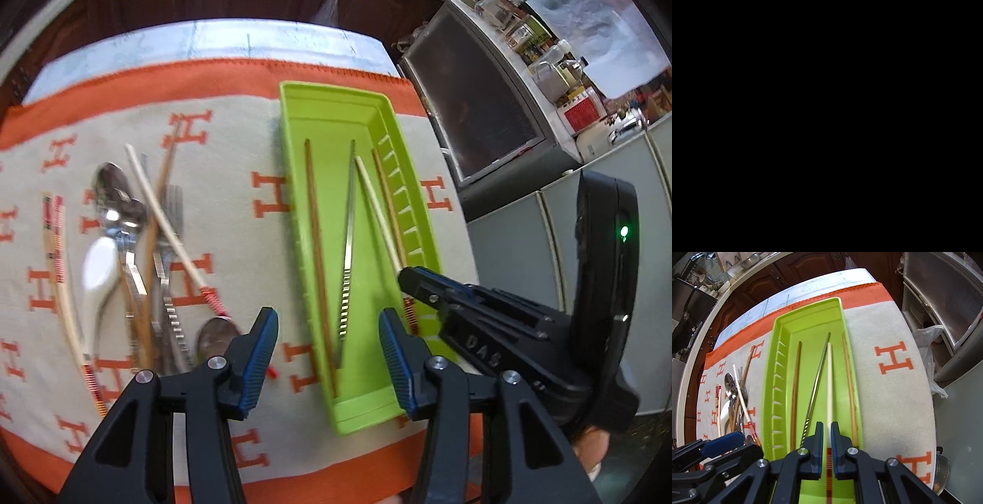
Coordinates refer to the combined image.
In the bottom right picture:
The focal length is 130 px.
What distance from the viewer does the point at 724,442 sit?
99 mm

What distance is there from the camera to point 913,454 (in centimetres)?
10.6

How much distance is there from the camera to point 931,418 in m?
0.112

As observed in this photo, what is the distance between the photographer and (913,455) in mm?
106

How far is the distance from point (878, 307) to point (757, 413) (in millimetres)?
276

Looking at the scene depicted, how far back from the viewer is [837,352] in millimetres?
185

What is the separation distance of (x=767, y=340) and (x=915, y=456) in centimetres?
32.0

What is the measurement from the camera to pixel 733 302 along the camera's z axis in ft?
1.899

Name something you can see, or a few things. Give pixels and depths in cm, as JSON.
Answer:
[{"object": "metal chopstick", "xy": [817, 381], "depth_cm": 17.7}, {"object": "lime green tray", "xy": [783, 333], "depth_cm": 20.7}]

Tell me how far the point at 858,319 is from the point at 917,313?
729 mm

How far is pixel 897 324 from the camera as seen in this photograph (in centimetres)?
16.9

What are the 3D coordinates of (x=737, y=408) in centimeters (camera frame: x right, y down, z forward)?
(-17.3, 5.5, 20.5)

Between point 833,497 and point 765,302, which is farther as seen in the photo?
point 765,302

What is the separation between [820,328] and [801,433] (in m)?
0.169

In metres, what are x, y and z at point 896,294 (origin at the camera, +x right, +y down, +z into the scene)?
(0.467, -0.590, 0.671)

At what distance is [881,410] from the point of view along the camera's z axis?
14.1 centimetres

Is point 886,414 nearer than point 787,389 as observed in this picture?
Yes

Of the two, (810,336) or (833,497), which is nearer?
(833,497)
